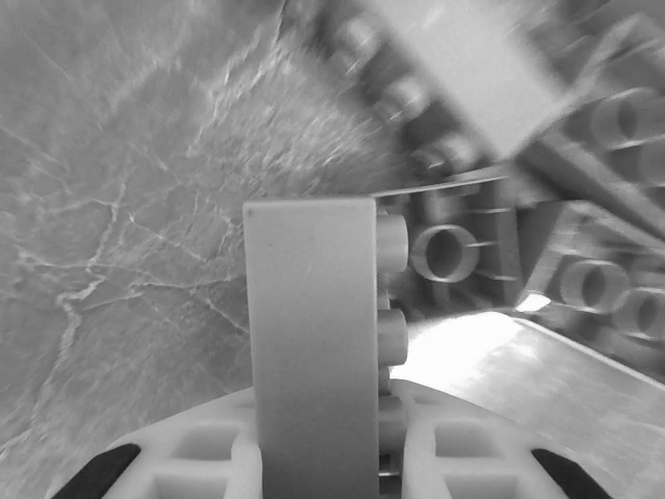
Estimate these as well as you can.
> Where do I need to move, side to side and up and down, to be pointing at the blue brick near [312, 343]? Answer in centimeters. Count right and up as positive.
[-0.3, +3.2]
